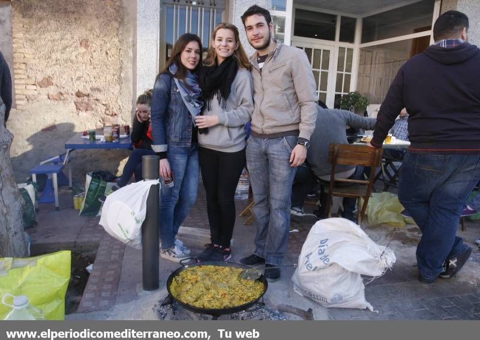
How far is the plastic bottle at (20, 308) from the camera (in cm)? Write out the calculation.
Edge pixels: (3, 318), (44, 318)
Real size ≈ 20.2 cm
Size in the image = 44 − 3 = 41 px
Focal length ≈ 370 px
Depth = focal length × real size / size in the image = 370 × 20.2 / 41 = 182.3 cm
